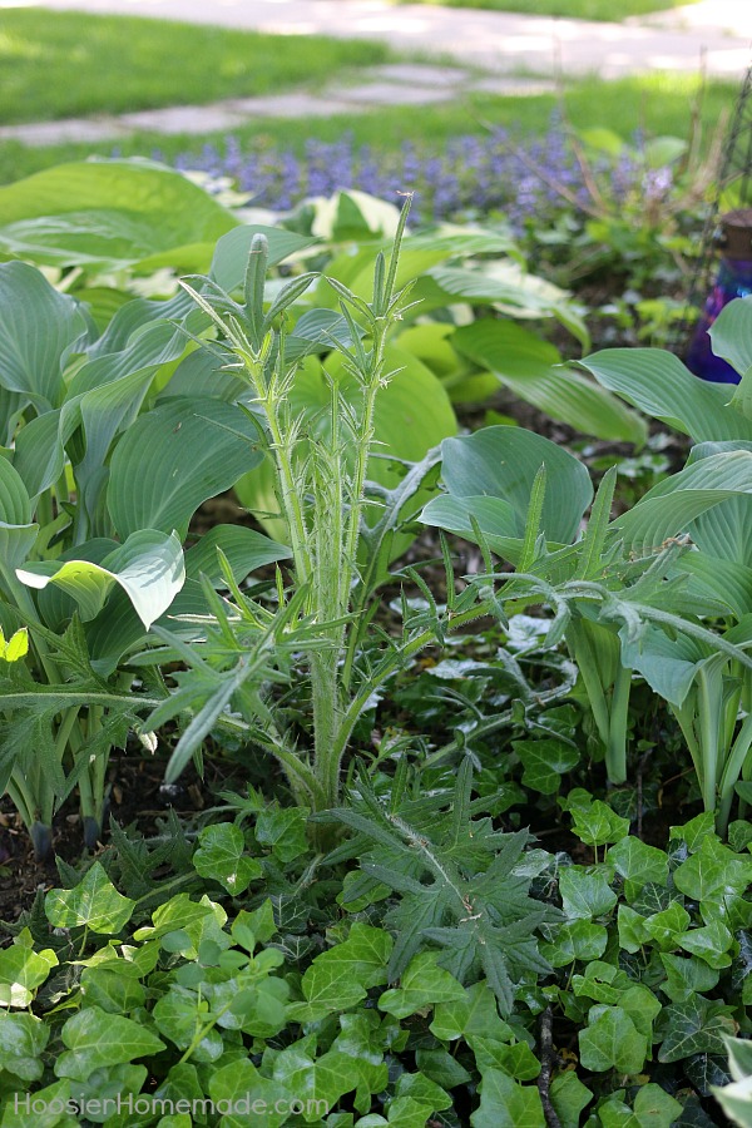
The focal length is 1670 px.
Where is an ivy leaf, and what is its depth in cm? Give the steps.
Location: (102, 1043)
Endpoints: (59, 1055), (154, 1034)
Apparent size = √((154 - 59)² + (1055 - 1034)²) = 97 px
Actual size ≈ 6.2 cm
Distance from the camera = focal length · actual size / apparent size = 1670 · 6.2 / 97 = 106.7 cm
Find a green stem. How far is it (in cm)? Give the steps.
Location: (708, 737)
Endpoints: (706, 671), (710, 810)
Apparent size = √((710 - 706)² + (810 - 671)²) = 139 px
Actual size ≈ 10.3 cm
Distance from the camera = focal length · actual size / apparent size = 1670 · 10.3 / 139 = 123.7 cm
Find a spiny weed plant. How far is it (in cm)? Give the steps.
Location: (312, 537)
Endpoints: (292, 792), (407, 201)
Apparent size = √((407 - 292)² + (792 - 201)²) = 602 px
Actual size ≈ 41.6 cm
Distance from the camera = focal length · actual size / apparent size = 1670 · 41.6 / 602 = 115.4 cm
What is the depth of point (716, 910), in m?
1.160
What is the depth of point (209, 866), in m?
1.198
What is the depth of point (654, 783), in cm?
134.5
